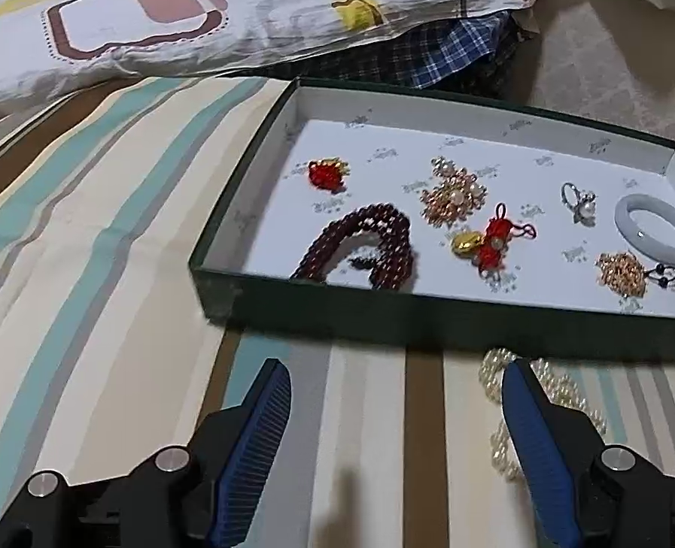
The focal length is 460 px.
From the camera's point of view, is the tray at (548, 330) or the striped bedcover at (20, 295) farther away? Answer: the striped bedcover
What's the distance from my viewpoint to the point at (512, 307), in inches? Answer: 6.8 inches
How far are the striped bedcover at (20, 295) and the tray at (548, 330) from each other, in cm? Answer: 26.5 centimeters
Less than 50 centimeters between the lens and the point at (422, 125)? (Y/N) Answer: Y
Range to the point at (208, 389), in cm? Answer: 18.5 centimeters
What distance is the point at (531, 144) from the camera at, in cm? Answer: 33.4 centimeters
